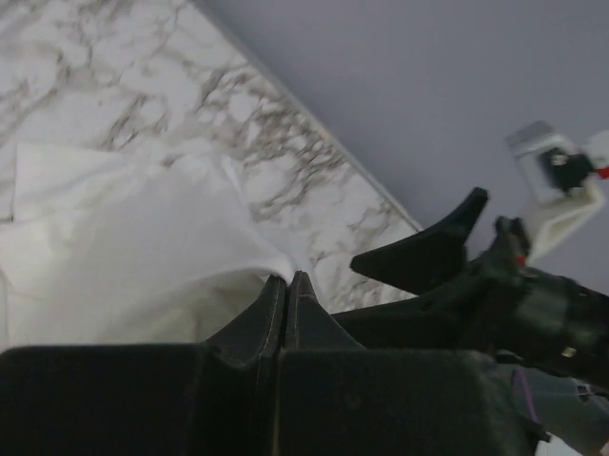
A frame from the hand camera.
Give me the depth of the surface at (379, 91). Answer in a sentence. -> Seen from the camera, the surface at (379, 91) lies at a depth of 54.4 centimeters.
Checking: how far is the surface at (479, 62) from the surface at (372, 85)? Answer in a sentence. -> As the crow flies, the surface at (479, 62) to the surface at (372, 85) is 14.9 centimeters.
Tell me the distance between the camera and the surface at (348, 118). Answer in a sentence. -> The surface at (348, 118) sits 60.6 centimeters from the camera.
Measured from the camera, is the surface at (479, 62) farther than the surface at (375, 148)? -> nope
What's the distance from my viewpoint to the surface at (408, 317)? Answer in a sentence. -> The estimated depth of the surface at (408, 317) from the camera is 20.9 centimeters.
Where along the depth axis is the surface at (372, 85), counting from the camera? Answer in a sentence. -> The scene depth at the surface at (372, 85) is 54.4 centimeters.
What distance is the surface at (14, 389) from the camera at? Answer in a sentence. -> The surface at (14, 389) is at a depth of 3.1 centimeters.
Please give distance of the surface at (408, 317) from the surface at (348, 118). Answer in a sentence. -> The 3D distance between the surface at (408, 317) and the surface at (348, 118) comes to 46.1 centimeters.
